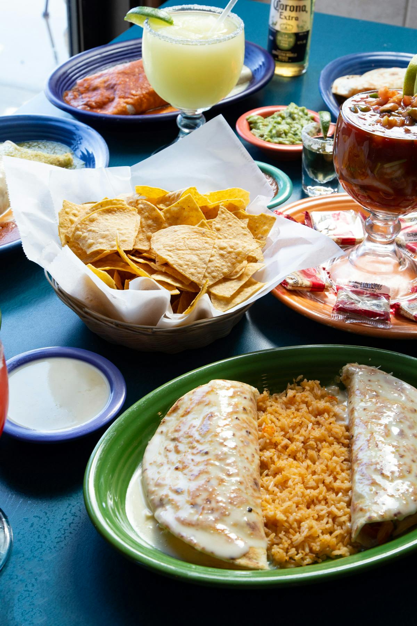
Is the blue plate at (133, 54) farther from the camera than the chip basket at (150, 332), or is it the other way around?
blue plate
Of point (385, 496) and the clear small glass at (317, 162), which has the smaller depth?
point (385, 496)
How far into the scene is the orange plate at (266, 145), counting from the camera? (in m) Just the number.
1.085
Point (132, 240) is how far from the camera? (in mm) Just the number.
846
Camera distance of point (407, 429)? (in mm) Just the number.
717
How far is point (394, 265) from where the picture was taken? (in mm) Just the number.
914
